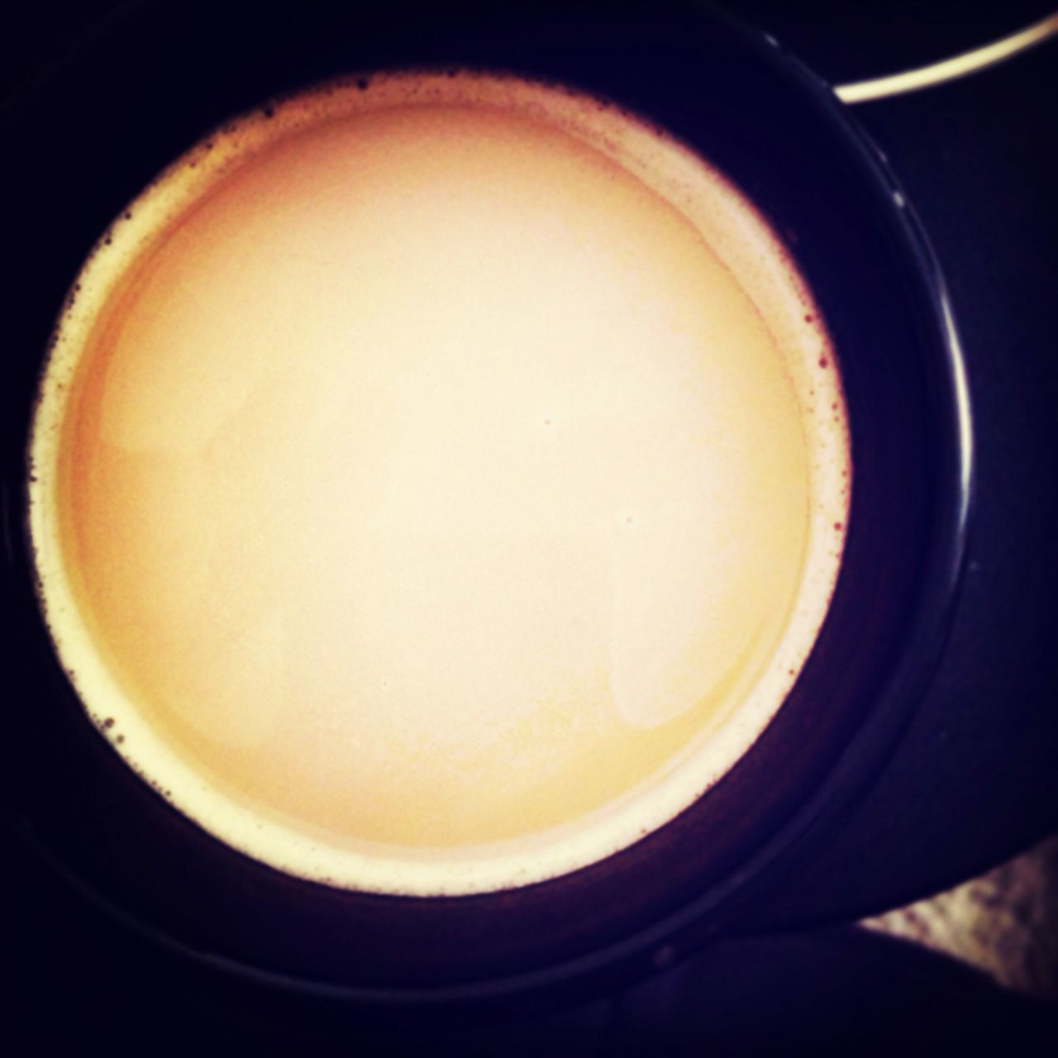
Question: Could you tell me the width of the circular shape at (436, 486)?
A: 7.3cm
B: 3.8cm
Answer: A

